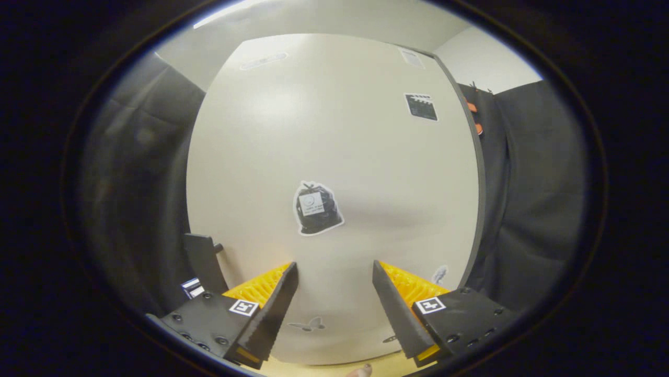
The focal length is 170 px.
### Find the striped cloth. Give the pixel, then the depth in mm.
I don't see any striped cloth in this image.

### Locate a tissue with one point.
This photo doesn't show any tissue.

